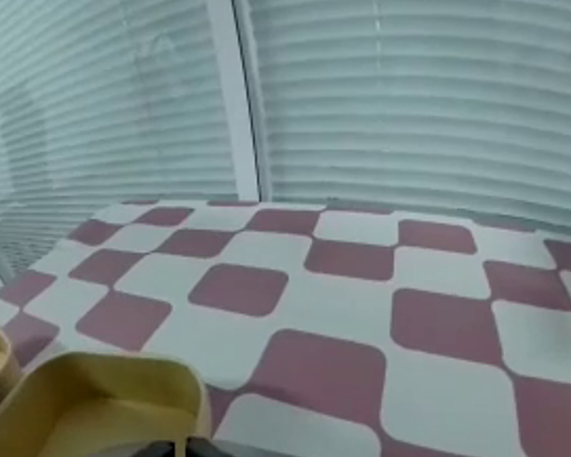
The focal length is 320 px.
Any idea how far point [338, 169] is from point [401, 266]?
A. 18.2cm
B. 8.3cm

A. 18.2cm

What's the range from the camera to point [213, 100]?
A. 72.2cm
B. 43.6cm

B. 43.6cm

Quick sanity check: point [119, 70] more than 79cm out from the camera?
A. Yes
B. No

B. No

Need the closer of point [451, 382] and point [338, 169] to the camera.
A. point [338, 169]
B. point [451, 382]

B. point [451, 382]

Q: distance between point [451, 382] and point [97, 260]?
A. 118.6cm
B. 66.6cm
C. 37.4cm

C. 37.4cm

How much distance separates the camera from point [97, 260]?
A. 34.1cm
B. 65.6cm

A. 34.1cm

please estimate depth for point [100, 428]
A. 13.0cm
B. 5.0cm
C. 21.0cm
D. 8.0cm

A. 13.0cm

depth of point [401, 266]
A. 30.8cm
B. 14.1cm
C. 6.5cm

A. 30.8cm

